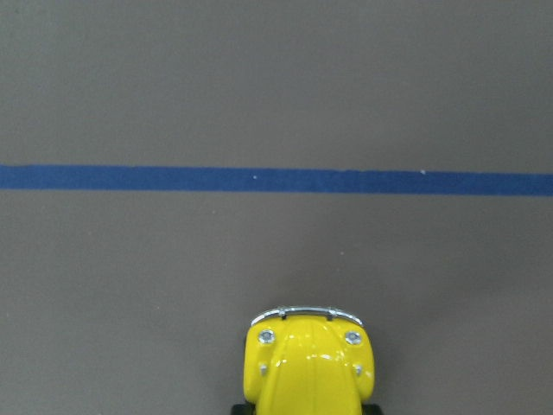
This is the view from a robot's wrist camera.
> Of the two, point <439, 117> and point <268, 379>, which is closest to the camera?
Point <268, 379>
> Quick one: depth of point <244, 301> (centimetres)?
17.0 cm
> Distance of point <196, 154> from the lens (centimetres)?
16.9 cm
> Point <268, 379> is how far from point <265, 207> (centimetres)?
6.9 cm
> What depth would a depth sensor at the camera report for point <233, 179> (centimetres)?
17.0 cm
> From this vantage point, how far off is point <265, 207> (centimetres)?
17.1 cm
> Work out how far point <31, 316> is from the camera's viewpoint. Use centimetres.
16.3 cm
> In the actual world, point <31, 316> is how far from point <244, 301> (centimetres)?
8.7 cm
